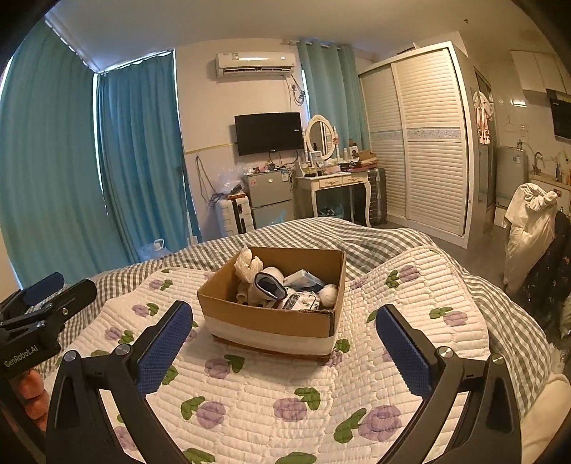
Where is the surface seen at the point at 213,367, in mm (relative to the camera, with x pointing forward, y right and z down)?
(294, -115, 203)

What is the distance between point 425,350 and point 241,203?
1.859 metres

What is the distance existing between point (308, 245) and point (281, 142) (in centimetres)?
182.2

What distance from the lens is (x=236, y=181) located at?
6.186ft

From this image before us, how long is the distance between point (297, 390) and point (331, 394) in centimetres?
5.0

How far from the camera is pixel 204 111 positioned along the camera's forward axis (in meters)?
1.828

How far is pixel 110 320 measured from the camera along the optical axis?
0.332 metres

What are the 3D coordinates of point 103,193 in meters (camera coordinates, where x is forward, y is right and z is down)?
(1.590, -1.804, -0.454)

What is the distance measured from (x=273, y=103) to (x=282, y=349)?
2375 millimetres

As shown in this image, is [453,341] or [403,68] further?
[403,68]

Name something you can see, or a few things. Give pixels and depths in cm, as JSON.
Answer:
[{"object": "white ball", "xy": [327, 294], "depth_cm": 37.9}, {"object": "dressing table", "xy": [335, 182], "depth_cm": 209.5}, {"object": "dark blue cuff", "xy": [269, 284], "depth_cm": 35.8}, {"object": "grey checked blanket", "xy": [375, 239], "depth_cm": 50.8}, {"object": "open cardboard box", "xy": [264, 321], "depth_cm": 28.6}, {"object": "flowered white quilt", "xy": [286, 393], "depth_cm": 25.0}]

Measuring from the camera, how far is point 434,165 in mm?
1739

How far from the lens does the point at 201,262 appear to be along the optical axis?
0.595 meters

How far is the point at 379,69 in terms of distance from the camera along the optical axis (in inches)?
72.99

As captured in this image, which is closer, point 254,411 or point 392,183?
point 254,411

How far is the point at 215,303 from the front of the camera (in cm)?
30.5

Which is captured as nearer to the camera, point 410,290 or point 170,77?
point 410,290

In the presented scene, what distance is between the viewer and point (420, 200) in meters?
2.043
